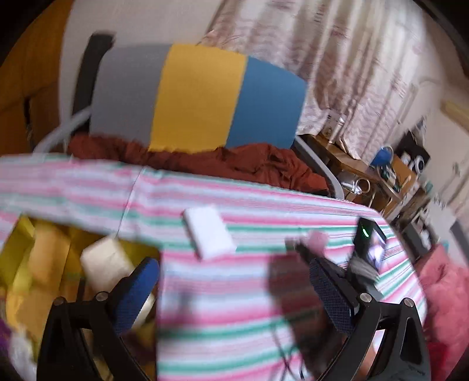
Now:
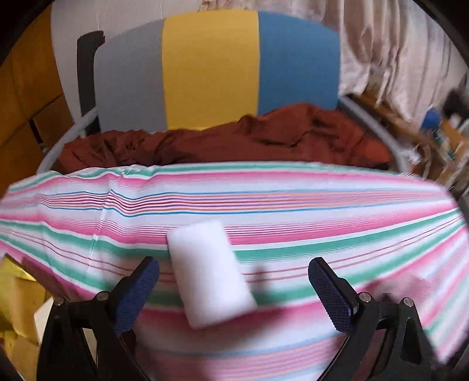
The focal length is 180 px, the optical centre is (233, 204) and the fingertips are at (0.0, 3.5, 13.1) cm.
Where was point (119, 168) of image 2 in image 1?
[136, 167]
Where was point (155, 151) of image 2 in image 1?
[165, 161]
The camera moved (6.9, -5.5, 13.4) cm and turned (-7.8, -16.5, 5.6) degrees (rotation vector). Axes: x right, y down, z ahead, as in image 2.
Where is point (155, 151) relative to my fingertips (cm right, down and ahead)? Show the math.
Match in image 1: (165, 161)
Lens distortion: significant, but it mostly cancels in the depth
With the camera's turn undone = (165, 161) rotated by (7.8, 16.5, -5.6) degrees = (213, 142)
Parallax in x = 213 - 155 = 58 px
Pixels from centre = 213 - 233 = -20 px
Depth = (focal length · move right - pixels from centre · move ahead) / parallax = (180 · 6.9 - (-20) · 13.4) / 58 = (1242 - (-268)) / 58 = 1510 / 58 = 26.0 cm
Right of the camera ≈ -12.3 cm
Down from the camera ≈ -8.6 cm
Offset = (right, down, depth) - fingertips = (-12.3, -8.6, 26.0) - (0.0, 3.5, 13.1) = (-12.3, -12.1, 12.9) cm
If I closed now, would that point be between the fingertips? no
